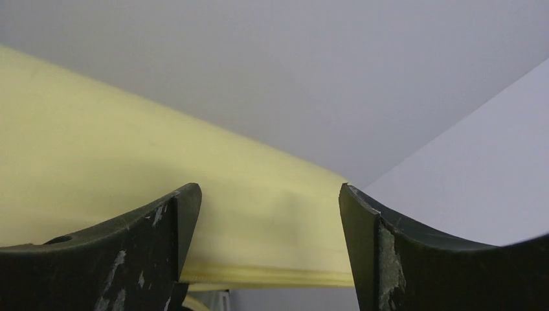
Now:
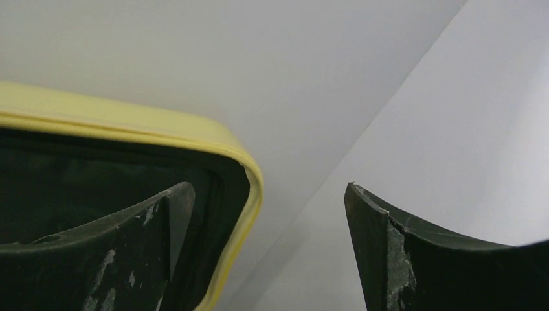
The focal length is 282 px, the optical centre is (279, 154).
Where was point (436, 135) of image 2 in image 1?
[511, 160]
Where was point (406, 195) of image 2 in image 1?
[463, 211]
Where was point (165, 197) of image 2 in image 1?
on the gripper
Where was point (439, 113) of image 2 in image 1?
[521, 140]
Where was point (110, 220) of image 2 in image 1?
on the gripper
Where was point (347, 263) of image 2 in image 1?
hidden
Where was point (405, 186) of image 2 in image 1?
[464, 203]
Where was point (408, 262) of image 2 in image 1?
on the gripper
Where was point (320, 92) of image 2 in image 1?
[406, 93]
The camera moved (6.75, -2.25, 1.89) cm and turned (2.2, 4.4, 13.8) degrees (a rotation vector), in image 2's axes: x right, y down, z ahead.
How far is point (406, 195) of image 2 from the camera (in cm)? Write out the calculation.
Match in image 1: (463, 211)
Lens distortion: small
Corrected for the turn = (463, 211) rotated by (-2.2, -4.4, -13.8) degrees = (444, 178)
Parallax in x = 444 - 406 = 38 px
Pixels from centre = 444 - 279 = 165 px
Depth = (focal length · move right - pixels from centre · move ahead) / parallax = (282 · 6.75 - 165 · 1.89) / 38 = (1903.5 - 311.85) / 38 = 1591.65 / 38 = 41.9 cm
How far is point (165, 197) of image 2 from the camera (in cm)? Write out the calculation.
Match in image 1: it moves with the camera, so can't triangulate
Depth ≈ 11.4 cm
